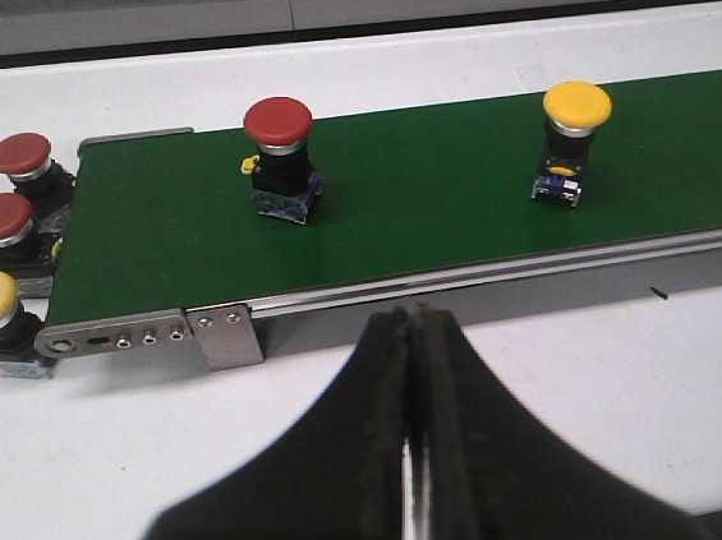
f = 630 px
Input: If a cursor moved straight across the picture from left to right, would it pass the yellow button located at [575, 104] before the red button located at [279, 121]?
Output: no
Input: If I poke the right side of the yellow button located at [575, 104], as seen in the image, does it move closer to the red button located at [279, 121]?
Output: yes
